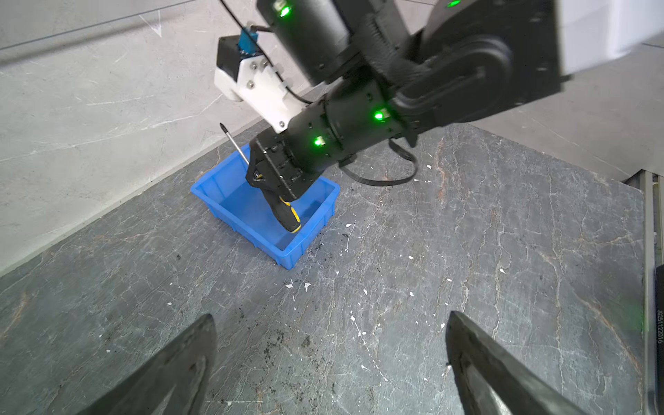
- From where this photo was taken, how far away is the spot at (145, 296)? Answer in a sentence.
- The spot at (145, 296) has a depth from the camera of 32.6 cm.
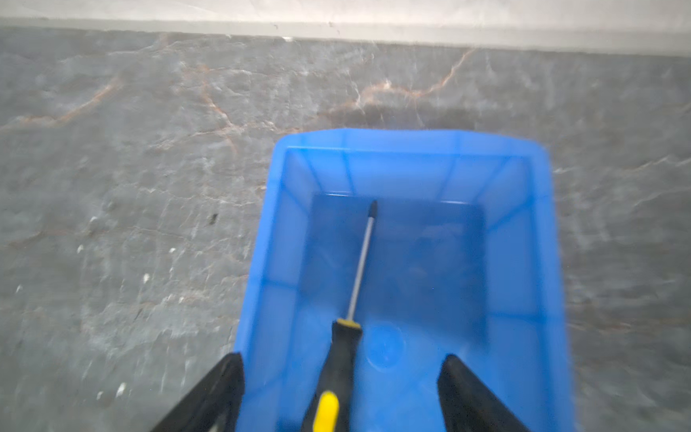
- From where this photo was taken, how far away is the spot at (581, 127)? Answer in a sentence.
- The spot at (581, 127) has a depth from the camera of 18.3 cm.
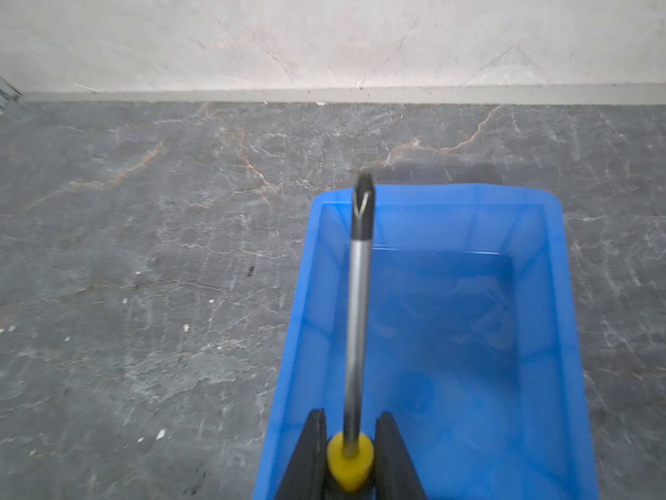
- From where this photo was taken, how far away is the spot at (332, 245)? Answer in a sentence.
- The spot at (332, 245) has a depth from the camera of 19.7 cm.
